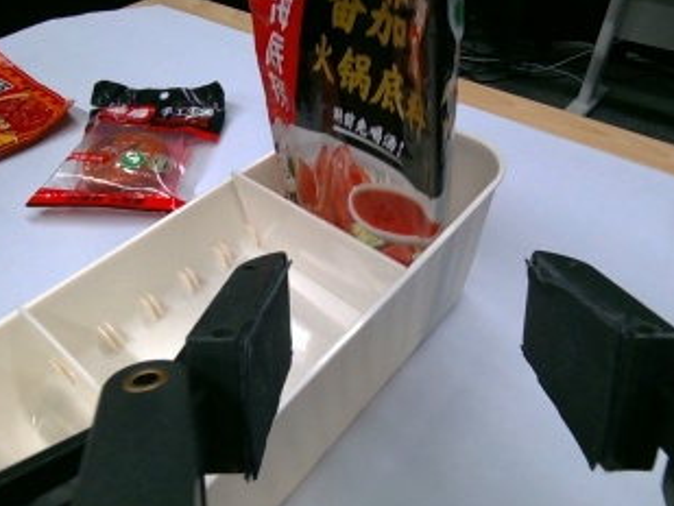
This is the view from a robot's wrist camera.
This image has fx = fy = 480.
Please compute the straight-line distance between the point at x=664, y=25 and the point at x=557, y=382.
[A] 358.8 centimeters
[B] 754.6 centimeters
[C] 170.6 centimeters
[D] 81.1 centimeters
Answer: C
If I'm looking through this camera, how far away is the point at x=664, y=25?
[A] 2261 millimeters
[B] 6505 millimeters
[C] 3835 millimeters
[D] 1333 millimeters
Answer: D
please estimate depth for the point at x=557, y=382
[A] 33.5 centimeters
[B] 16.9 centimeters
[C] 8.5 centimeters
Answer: C
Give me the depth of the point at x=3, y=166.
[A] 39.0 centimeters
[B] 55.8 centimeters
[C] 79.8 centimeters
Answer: A
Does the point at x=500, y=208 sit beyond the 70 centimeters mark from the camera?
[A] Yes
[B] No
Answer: B
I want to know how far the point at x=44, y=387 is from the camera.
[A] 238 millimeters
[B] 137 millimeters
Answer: A
